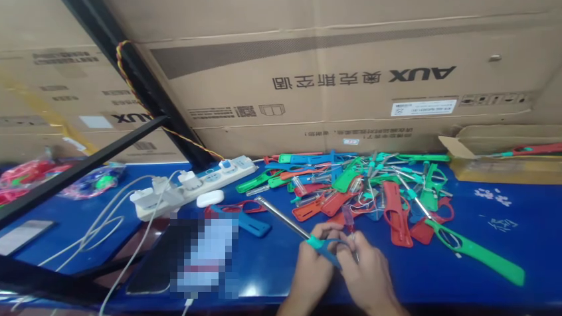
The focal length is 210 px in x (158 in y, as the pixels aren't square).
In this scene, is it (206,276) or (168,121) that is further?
(168,121)

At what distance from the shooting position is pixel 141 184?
29.08 inches

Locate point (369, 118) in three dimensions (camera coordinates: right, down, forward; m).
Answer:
(0.220, -0.128, 0.490)

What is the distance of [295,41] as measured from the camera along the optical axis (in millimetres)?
362

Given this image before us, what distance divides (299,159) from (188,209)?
30.1cm

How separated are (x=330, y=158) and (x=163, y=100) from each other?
1.479ft

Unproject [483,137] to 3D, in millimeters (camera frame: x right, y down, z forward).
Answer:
(514, -62, 462)

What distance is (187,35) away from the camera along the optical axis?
39.6 cm

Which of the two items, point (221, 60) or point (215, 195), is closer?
point (221, 60)

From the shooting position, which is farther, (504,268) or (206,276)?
(206,276)

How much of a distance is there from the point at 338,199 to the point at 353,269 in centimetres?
18.6

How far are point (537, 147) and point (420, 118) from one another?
308mm

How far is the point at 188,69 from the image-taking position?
464 millimetres

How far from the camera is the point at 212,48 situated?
0.41 metres

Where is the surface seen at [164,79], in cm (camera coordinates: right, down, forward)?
(-25.7, -23.5, 49.5)

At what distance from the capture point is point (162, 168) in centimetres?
73.1

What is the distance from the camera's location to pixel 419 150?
577 millimetres

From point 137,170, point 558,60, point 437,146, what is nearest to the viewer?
point 558,60

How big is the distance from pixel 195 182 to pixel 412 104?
58.6cm

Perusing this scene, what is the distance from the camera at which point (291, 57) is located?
1.276 feet

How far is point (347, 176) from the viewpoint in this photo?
523 millimetres

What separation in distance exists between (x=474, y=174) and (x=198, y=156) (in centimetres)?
74.0

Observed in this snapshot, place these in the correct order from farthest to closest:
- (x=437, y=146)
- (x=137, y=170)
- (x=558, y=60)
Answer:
(x=137, y=170) → (x=437, y=146) → (x=558, y=60)
